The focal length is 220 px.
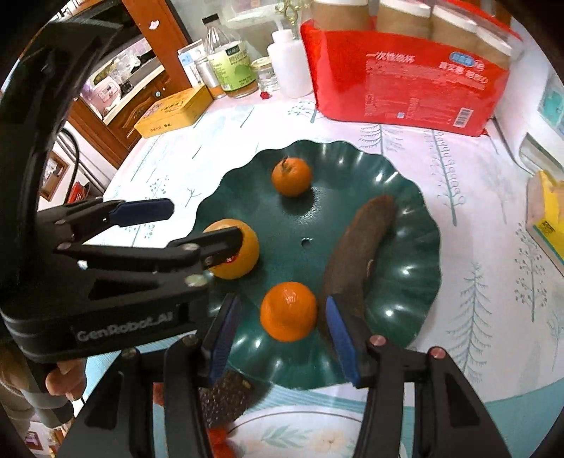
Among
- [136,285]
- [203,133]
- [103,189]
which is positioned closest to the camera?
[136,285]

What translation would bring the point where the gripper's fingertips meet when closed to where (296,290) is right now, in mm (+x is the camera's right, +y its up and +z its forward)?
(8, 3, 19)

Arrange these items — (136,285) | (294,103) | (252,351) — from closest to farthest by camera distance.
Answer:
(136,285) < (252,351) < (294,103)

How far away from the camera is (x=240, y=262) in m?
0.169

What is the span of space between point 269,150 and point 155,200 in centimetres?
13.8

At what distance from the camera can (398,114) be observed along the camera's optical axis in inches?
8.68

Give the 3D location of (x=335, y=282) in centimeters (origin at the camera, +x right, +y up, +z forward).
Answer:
(3.8, -2.9, 15.1)

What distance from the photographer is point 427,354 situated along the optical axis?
6.5cm

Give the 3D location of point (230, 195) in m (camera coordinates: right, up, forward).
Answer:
(-0.057, 0.052, 0.228)

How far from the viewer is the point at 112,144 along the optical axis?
0.783 meters

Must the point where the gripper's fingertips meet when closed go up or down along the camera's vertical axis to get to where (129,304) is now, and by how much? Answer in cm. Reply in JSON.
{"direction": "up", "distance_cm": 1.8}

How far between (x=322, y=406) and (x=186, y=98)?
1.740 feet

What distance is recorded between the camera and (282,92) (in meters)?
0.321

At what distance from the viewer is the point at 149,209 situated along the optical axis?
0.145 meters

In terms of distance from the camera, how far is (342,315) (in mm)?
96

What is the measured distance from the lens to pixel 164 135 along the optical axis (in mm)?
377

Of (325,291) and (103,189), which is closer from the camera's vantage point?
(325,291)

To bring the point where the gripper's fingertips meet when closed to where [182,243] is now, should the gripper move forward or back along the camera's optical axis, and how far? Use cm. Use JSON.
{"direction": "back", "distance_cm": 3.6}

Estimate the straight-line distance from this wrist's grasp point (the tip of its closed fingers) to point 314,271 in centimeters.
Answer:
6.3

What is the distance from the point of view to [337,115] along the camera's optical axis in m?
0.254

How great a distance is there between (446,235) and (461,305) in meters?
0.072

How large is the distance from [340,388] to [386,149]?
0.867ft

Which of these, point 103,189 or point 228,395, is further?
point 103,189

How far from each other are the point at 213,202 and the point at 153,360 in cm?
18.5

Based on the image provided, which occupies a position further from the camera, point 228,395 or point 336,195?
point 336,195

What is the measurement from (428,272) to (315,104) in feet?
0.907

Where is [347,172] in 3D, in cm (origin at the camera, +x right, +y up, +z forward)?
(6.7, 7.3, 21.0)
